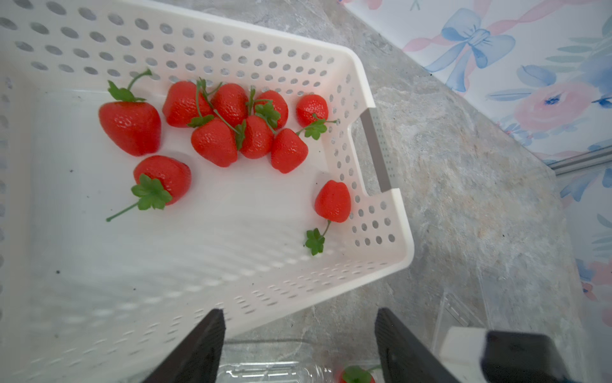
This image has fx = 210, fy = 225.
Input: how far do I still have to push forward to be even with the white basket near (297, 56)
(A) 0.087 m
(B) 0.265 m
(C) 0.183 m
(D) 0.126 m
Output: C
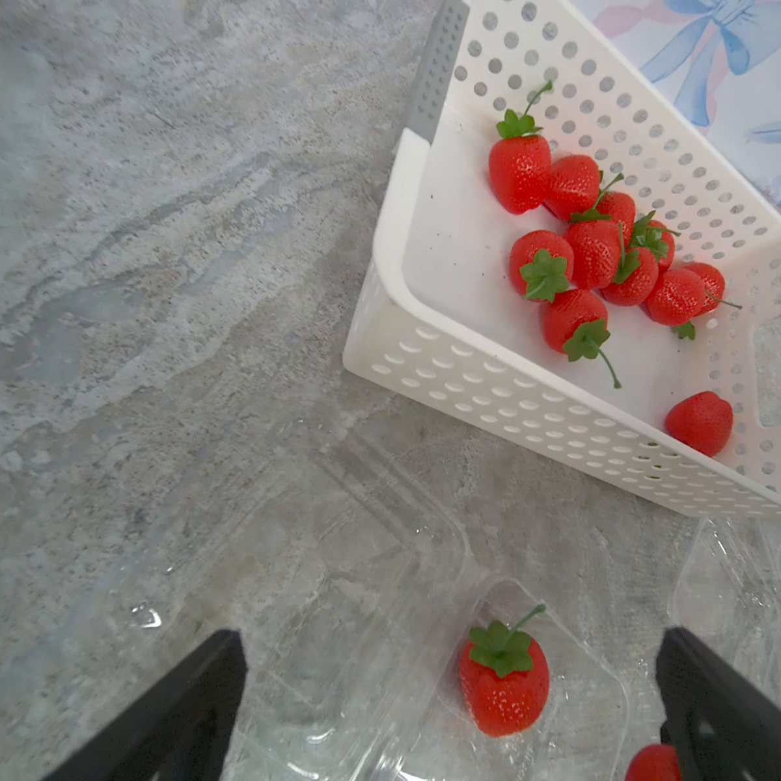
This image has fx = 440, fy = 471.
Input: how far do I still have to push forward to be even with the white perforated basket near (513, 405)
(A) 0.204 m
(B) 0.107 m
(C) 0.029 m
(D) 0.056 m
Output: B
